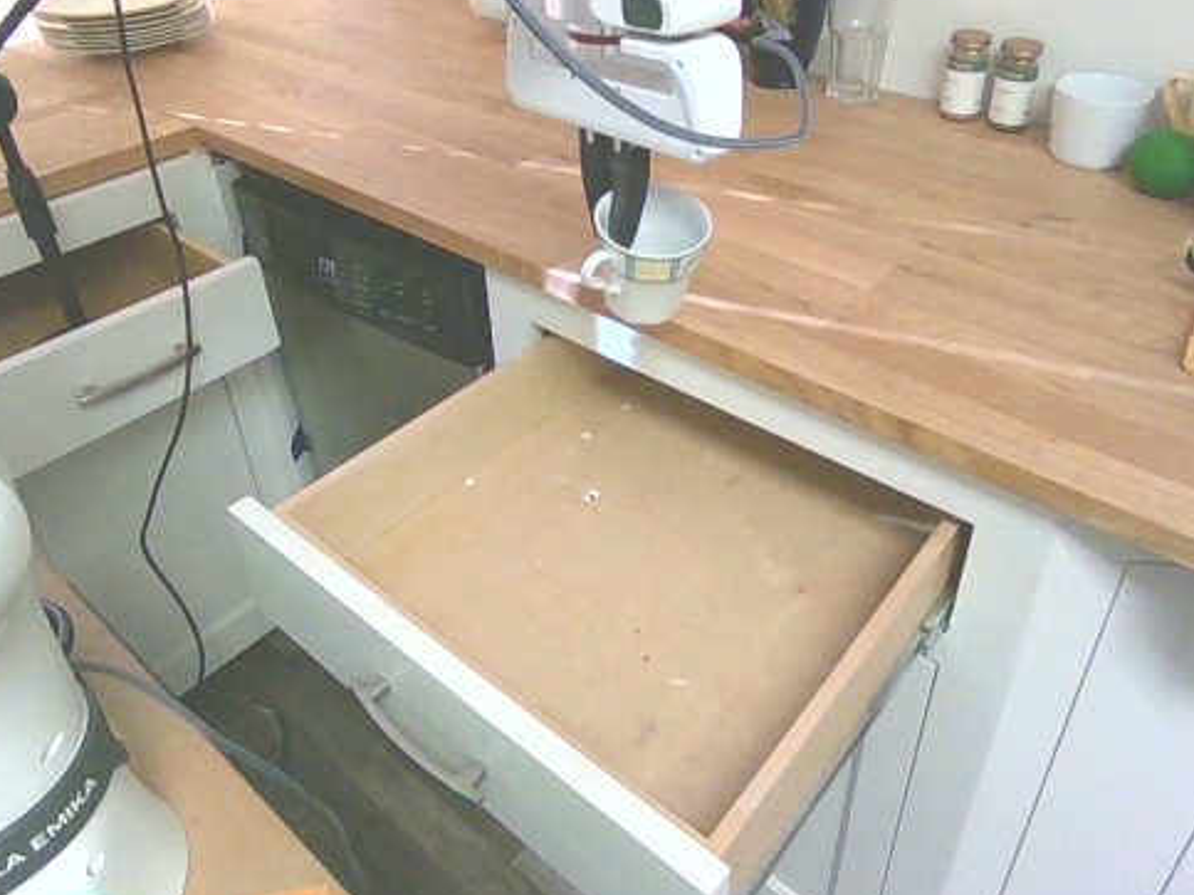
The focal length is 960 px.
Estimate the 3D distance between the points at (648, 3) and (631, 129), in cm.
9.4
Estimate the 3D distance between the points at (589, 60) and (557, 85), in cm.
3.9
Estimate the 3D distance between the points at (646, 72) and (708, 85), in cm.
5.2
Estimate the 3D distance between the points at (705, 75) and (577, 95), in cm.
12.0
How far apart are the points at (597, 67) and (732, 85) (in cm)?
10.2
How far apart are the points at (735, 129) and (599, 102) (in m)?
0.10
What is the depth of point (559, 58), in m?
0.67
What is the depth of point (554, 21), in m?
0.66
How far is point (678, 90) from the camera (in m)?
0.60
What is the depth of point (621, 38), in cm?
60.6
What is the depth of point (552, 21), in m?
0.66
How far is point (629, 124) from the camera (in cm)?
64.3
